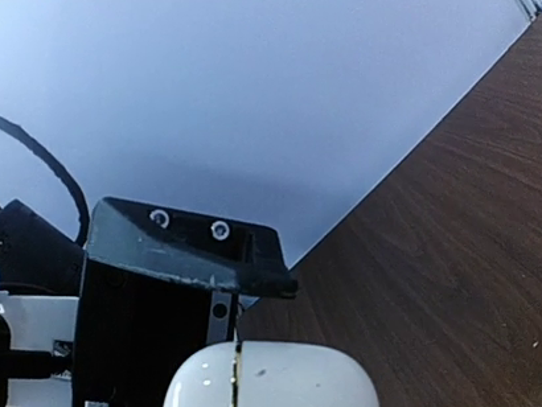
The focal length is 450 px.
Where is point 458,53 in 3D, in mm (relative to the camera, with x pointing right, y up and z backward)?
(298, 238, -645)

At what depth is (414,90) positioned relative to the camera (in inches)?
25.70

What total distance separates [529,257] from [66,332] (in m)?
0.380

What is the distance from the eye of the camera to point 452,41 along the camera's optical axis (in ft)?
2.092

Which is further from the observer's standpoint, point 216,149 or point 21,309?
point 216,149

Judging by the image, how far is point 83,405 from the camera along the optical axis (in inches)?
5.38

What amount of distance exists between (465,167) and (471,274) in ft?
0.531

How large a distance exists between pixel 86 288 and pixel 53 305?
0.023 metres

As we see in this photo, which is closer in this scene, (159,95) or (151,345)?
(151,345)

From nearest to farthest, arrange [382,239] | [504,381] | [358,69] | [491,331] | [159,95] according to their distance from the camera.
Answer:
1. [504,381]
2. [491,331]
3. [382,239]
4. [159,95]
5. [358,69]

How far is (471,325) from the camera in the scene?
368 millimetres

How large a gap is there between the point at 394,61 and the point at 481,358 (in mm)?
452

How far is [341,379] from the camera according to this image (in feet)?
0.271

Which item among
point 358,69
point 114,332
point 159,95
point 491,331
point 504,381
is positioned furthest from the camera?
point 358,69

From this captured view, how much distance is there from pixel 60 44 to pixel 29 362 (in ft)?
1.707

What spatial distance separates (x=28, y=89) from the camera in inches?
21.49

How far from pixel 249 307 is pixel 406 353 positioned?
323 mm

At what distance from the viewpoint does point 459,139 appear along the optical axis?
1.841ft

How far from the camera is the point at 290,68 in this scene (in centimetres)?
60.9

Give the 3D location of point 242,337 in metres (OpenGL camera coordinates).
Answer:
(-0.041, -0.195, -0.633)

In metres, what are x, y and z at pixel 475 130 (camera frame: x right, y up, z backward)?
(0.270, 0.097, -0.547)

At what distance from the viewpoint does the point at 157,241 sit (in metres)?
0.122

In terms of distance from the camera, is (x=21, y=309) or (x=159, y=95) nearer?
(x=21, y=309)
